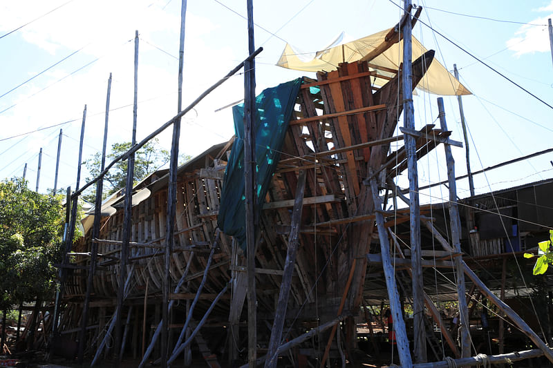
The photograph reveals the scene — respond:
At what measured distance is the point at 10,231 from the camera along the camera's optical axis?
596 inches

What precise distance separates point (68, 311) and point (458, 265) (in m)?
18.1

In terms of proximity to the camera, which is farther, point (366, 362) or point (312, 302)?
point (366, 362)

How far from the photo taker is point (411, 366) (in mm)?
6988

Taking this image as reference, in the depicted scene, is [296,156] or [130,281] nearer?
[296,156]

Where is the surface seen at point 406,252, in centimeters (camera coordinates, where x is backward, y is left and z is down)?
(-852, -235, 124)

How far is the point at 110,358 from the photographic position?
16688 mm

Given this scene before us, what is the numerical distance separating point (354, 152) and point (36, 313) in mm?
14576

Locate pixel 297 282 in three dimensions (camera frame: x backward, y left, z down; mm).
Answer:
(-11133, -497, 2332)

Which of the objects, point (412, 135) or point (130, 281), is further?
point (130, 281)

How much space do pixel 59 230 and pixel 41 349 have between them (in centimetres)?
691

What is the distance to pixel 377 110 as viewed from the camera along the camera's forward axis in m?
9.88

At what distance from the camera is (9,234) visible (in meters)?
15.0

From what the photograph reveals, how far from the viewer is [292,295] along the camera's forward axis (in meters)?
11.4

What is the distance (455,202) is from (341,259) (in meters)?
2.69

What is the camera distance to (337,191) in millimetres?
10375

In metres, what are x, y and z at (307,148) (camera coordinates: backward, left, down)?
(-10.54, -0.70, -0.79)

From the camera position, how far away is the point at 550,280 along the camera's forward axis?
14336mm

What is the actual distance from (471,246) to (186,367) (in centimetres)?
812

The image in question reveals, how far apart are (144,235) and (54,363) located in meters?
4.64

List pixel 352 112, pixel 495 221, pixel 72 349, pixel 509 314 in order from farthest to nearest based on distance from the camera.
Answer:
pixel 72 349, pixel 495 221, pixel 352 112, pixel 509 314

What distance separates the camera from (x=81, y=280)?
825 inches

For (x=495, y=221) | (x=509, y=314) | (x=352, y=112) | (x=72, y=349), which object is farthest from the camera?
(x=72, y=349)
